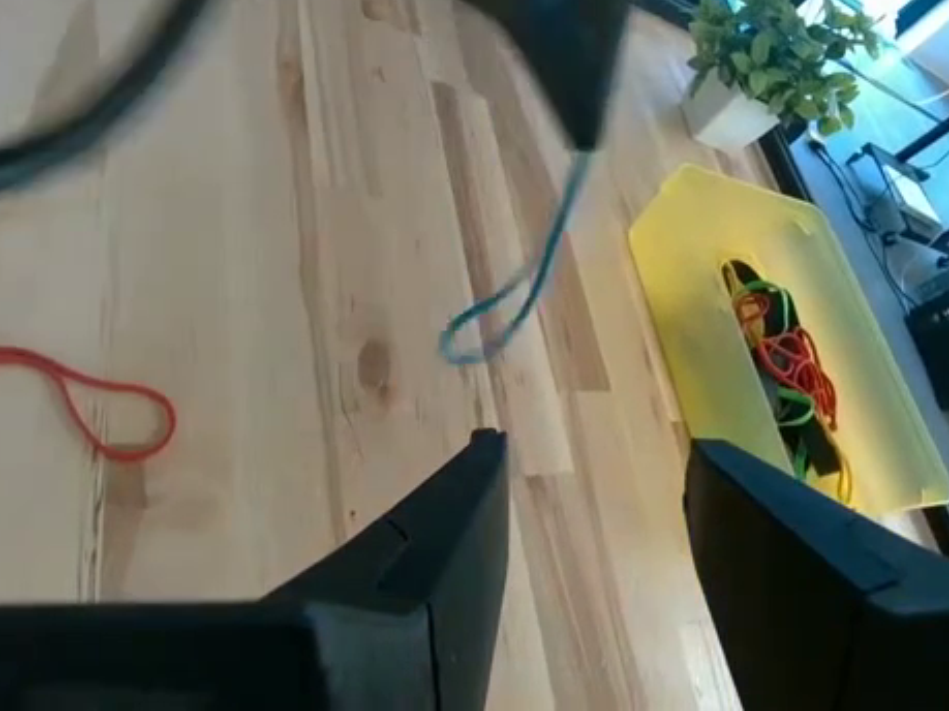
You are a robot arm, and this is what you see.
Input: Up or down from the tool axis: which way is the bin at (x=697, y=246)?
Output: down
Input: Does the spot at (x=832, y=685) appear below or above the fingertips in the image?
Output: below
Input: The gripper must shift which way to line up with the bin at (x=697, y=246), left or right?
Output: right
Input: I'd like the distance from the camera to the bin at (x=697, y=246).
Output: 446 millimetres
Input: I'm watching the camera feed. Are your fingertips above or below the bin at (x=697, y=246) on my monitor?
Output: below
